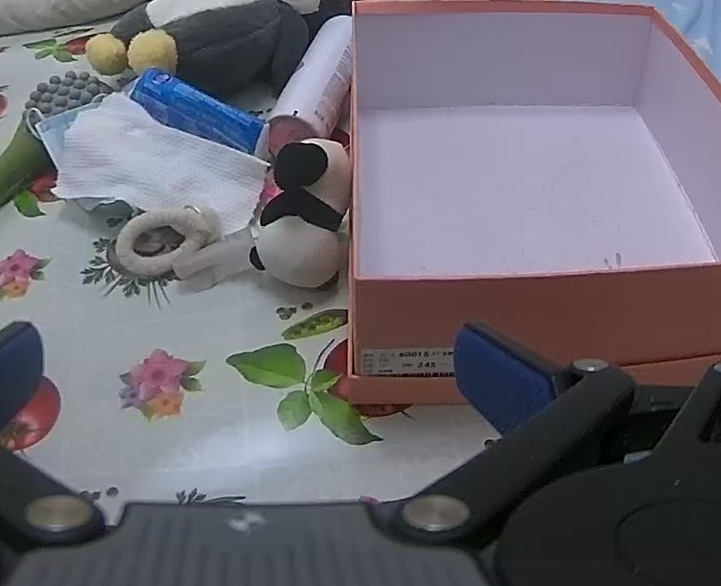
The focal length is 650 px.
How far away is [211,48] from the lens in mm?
552

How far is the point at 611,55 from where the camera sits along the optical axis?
0.582 meters

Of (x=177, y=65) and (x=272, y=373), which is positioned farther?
(x=177, y=65)

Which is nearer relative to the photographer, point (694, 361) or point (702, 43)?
point (694, 361)

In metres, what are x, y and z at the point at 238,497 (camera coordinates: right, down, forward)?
(-0.069, 0.125, 0.372)

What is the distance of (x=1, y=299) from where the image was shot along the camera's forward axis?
0.465 m

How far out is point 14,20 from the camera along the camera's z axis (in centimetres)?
73.4

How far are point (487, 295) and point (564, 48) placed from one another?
1.195 ft

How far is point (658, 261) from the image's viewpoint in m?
0.488

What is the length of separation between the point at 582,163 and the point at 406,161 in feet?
0.550

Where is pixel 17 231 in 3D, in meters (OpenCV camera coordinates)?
(-0.304, -0.047, 0.516)

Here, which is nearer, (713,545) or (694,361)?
(713,545)

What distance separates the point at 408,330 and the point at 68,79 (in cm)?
46.6

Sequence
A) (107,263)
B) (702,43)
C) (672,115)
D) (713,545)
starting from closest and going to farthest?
(713,545), (107,263), (672,115), (702,43)

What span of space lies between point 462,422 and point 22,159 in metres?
0.460

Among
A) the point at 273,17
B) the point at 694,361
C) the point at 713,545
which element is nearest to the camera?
the point at 713,545

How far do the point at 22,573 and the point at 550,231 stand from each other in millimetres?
507

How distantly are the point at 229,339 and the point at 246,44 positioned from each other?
0.301 meters

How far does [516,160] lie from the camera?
0.575m

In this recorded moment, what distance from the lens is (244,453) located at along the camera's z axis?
1.284 feet

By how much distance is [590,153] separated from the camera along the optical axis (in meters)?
0.579

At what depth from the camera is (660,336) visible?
0.369 meters

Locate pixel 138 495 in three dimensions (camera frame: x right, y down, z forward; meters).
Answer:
(-0.130, 0.129, 0.367)
